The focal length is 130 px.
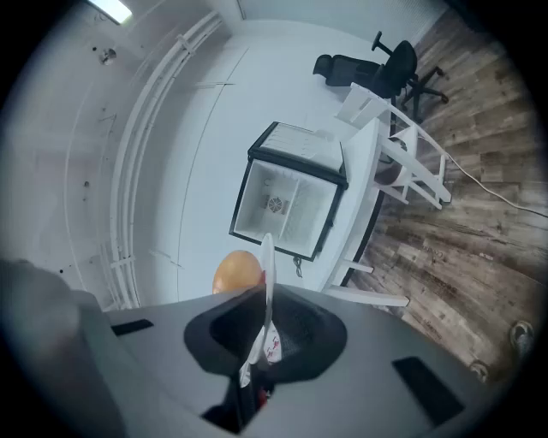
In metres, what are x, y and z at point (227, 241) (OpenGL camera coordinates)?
(-0.482, -0.224, -1.373)

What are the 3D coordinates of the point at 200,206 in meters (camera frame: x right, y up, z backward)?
(-0.790, 0.165, -1.345)

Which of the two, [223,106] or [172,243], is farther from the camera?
[172,243]

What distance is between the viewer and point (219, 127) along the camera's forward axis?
118.2 cm

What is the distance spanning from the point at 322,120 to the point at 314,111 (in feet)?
0.523

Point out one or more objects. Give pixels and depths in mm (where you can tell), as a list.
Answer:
- plate (267,266)
- open fridge (291,201)
- food (237,270): 140 mm

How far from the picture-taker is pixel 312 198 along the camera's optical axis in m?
0.772

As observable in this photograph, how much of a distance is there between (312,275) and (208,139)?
63.47 inches

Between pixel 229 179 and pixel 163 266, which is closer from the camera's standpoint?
pixel 229 179

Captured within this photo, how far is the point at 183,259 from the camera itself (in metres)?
1.482

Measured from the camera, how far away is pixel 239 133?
117.5 centimetres

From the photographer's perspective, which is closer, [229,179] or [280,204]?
[280,204]

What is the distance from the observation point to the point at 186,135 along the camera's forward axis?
48.02 inches

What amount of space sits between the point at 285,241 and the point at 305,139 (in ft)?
1.973

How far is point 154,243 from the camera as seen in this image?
1.502m

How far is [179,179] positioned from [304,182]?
1454 millimetres

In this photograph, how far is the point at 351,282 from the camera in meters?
1.220

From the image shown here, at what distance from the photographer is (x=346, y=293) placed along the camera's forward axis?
54.0 cm
